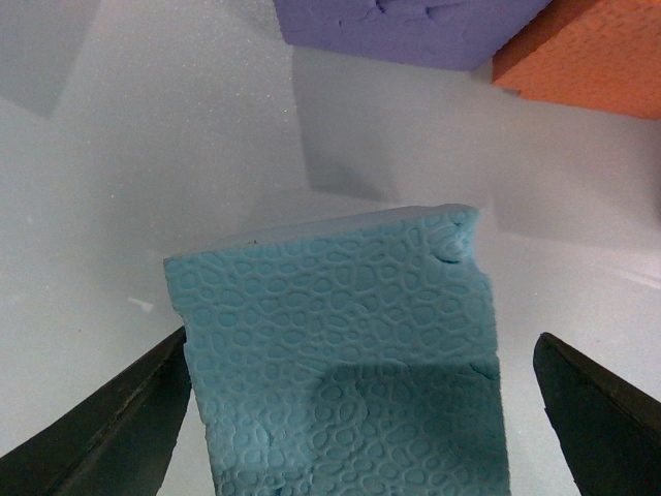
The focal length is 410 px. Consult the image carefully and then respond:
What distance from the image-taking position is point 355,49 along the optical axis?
0.12m

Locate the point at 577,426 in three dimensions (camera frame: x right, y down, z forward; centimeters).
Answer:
(5.2, 3.6, 8.5)

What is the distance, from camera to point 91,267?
0.466 ft

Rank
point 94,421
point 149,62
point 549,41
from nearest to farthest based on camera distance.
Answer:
1. point 94,421
2. point 549,41
3. point 149,62

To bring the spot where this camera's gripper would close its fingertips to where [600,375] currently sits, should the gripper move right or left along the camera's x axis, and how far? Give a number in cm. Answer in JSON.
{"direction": "right", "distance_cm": 4.7}

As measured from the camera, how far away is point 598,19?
8.0 centimetres

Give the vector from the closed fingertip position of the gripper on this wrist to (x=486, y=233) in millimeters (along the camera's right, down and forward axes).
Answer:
(47, -29, 43)

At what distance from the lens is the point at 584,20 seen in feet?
0.27

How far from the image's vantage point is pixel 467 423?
0.08 meters

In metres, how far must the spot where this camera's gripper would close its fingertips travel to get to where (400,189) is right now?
0.06

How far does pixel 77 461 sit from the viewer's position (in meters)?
0.06

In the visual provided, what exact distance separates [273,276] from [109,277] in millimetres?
93

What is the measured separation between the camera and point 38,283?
0.14 m

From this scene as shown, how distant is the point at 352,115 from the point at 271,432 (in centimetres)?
10.3

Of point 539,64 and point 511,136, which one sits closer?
point 539,64

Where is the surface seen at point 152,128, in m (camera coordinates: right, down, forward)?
(-0.061, -0.042, 0.139)

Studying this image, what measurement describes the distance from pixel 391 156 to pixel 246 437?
0.10m

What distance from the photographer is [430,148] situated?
0.14m

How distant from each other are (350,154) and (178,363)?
3.42 inches

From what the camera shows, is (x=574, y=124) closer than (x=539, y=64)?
No

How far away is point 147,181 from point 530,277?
0.14 m

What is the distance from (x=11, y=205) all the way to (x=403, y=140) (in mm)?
136

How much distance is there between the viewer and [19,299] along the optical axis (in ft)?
0.47

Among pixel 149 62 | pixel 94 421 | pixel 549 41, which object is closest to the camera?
pixel 94 421

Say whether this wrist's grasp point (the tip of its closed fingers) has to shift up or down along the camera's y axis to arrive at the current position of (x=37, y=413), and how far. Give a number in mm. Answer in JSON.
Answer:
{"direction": "down", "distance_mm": 35}

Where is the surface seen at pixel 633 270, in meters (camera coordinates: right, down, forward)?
(0.109, 0.006, 0.147)

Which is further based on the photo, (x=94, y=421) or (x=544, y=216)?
(x=544, y=216)
